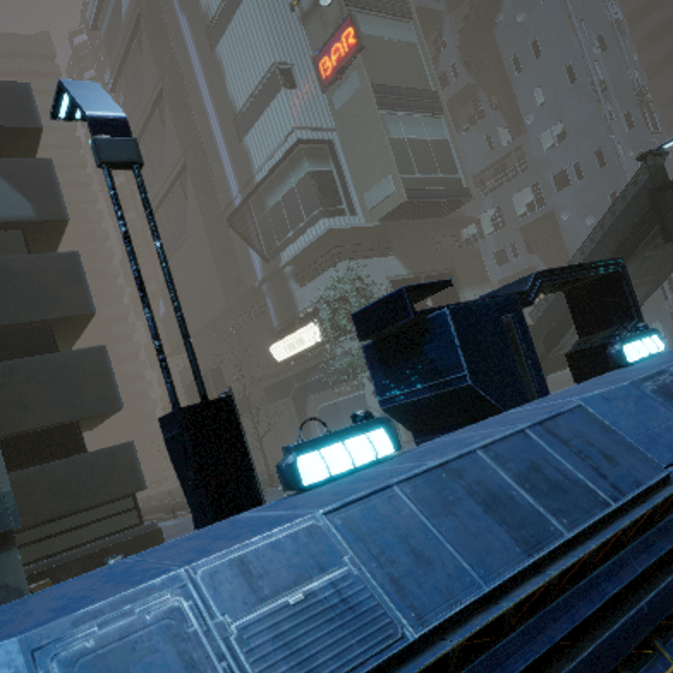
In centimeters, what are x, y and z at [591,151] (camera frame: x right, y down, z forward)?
(1640, -1177, 4091)

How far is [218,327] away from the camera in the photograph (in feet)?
142

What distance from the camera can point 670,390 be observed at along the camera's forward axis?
6.30 m

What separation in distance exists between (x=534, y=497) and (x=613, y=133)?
42.7 metres

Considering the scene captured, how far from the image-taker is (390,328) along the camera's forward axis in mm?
7886

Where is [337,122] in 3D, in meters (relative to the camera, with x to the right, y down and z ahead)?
(-0.25, -11.82, 33.17)

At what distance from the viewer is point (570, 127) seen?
41.7m

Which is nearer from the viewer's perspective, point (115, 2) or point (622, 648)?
point (622, 648)

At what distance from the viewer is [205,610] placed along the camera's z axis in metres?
2.65

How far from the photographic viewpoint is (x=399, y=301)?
302 inches

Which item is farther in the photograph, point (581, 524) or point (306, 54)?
point (306, 54)

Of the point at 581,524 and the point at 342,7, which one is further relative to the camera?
the point at 342,7

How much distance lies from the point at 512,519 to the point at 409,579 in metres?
1.07

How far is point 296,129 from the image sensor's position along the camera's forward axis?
31.3m

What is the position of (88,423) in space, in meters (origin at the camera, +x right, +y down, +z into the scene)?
(-7.93, 2.77, 16.39)

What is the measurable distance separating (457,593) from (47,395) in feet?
46.5

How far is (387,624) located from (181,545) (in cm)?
152

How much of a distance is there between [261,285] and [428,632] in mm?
33848

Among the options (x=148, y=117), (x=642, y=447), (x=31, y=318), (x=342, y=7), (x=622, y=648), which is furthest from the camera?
(x=148, y=117)

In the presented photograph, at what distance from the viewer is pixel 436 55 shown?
4890 centimetres

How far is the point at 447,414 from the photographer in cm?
810

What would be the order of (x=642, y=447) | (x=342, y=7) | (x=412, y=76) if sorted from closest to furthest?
(x=642, y=447) < (x=342, y=7) < (x=412, y=76)

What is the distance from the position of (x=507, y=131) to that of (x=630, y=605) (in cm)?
4931
